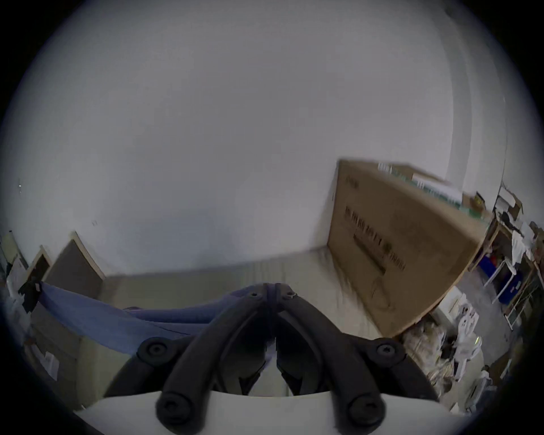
estimated 3D distance, the spot at pixel [294, 232] to the spot at pixel [181, 239] ... 0.535 metres
extra depth of the spot at pixel [294, 232] over the spot at pixel [161, 155] ... 0.312 metres
the spot at pixel [181, 239] camera depth ... 0.661 metres
